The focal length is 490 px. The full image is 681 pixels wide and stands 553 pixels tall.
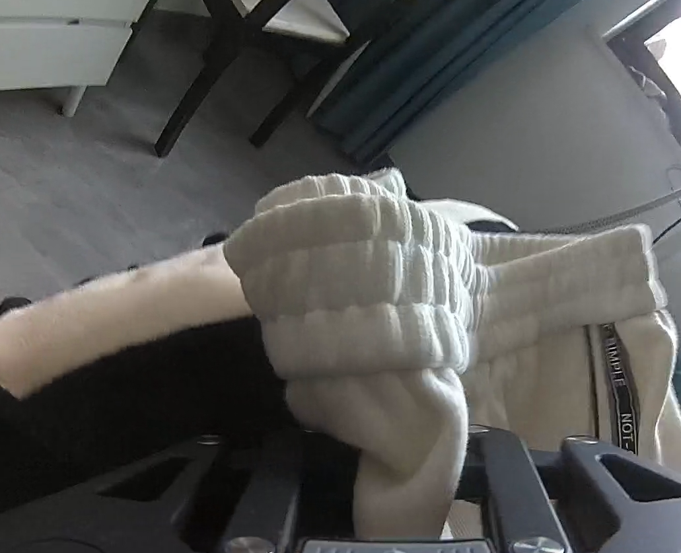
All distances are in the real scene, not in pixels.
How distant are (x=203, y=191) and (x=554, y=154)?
988 millimetres

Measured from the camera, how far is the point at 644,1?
107.8 cm

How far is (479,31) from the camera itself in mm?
1276

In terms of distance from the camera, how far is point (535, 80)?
1.317 meters

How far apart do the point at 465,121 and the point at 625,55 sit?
557 mm

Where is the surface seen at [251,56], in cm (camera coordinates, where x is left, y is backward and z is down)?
(32.9, -160.5, -77.5)

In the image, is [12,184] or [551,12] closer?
[12,184]

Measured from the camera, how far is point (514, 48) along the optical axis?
129.1 centimetres

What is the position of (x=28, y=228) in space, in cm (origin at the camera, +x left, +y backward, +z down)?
(61.7, -82.4, -9.6)

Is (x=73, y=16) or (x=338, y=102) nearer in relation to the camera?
(x=73, y=16)

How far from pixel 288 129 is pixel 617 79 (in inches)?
40.43

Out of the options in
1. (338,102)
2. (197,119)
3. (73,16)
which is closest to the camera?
(73,16)

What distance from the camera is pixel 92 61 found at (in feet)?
2.864

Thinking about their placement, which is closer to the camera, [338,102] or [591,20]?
[591,20]

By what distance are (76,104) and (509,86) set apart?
47.61 inches

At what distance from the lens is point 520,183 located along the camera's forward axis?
1.398 metres

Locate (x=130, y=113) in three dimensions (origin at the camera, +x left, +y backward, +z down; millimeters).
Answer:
(548, -1136, -416)

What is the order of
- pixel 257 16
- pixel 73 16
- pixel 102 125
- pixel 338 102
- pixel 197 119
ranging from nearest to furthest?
pixel 73 16
pixel 257 16
pixel 102 125
pixel 197 119
pixel 338 102

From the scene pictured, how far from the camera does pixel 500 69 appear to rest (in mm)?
1370

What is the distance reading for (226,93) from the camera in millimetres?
1426

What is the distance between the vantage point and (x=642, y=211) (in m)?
1.135

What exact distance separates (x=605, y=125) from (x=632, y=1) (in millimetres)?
413

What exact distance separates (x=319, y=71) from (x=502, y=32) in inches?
21.72
